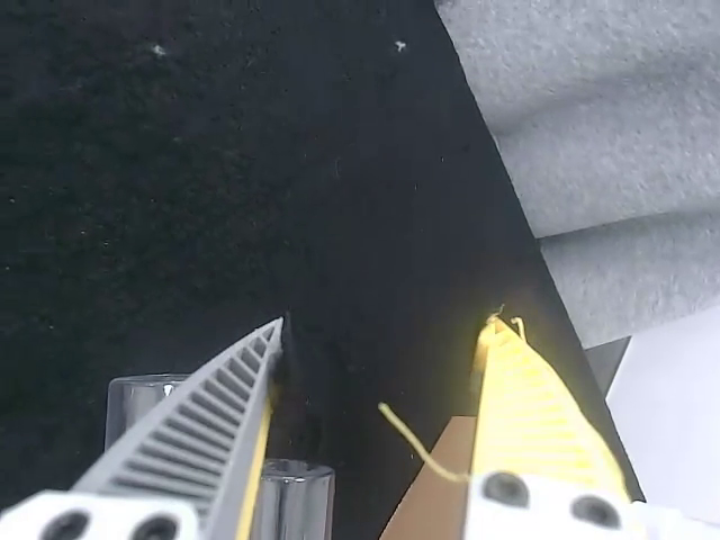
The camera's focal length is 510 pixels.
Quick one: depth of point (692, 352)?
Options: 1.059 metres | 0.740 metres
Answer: 1.059 metres
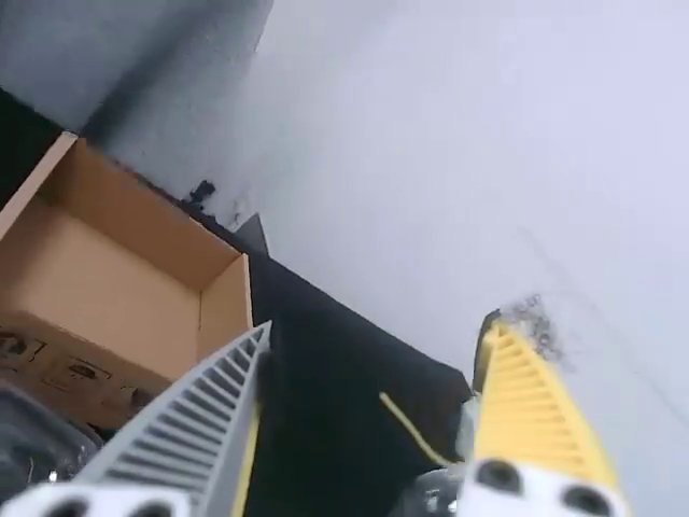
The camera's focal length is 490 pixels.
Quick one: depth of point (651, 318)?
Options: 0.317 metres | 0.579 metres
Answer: 0.579 metres
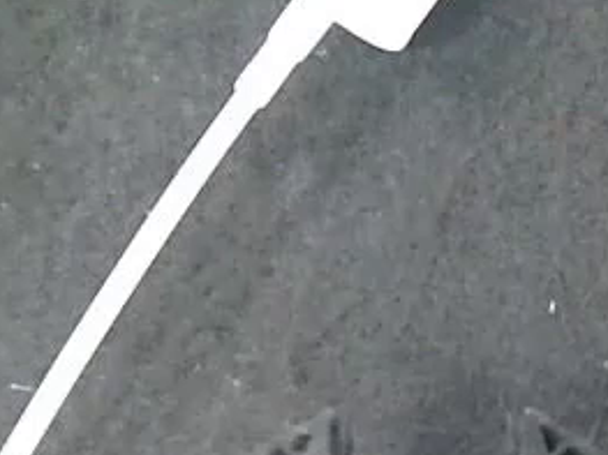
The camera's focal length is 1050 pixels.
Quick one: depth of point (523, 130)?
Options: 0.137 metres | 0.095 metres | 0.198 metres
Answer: 0.137 metres
